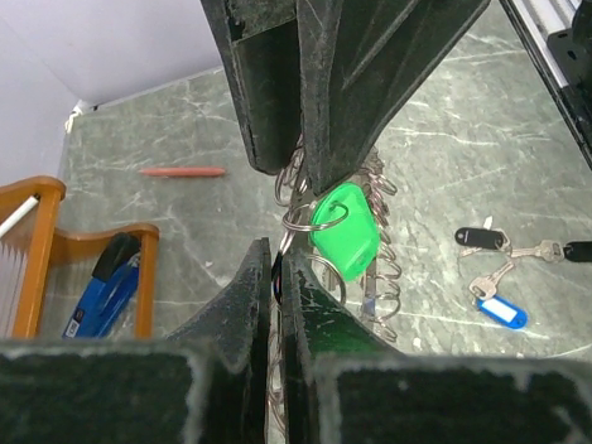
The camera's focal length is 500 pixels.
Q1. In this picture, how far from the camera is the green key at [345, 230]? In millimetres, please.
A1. approx. 152 mm

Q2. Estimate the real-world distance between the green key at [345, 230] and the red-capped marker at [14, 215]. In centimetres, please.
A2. approx. 49.3 cm

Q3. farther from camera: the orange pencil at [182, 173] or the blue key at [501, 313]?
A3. the orange pencil

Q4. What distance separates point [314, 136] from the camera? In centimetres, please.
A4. approx. 13.5 cm

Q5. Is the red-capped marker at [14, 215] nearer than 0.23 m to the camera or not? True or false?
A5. false

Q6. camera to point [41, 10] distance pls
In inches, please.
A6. approx. 28.0 in

